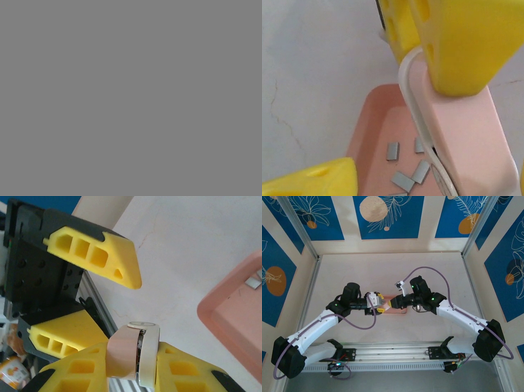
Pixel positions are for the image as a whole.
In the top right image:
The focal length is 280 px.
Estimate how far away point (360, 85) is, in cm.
39.3
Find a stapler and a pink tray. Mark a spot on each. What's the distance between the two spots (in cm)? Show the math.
Stapler: at (469, 146), depth ≈ 9.3 cm
Pink tray: at (373, 132), depth ≈ 32.7 cm
Gap in the image plane ≈ 9.6 cm
Depth gap = 32.7 - 9.3 = 23.4 cm
Total distance = sqrt(gap in the image plane^2 + depth gap^2) = sqrt(9.6^2 + 23.4^2) = 25.3 cm
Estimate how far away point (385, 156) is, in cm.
31.7
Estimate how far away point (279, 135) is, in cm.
37.8
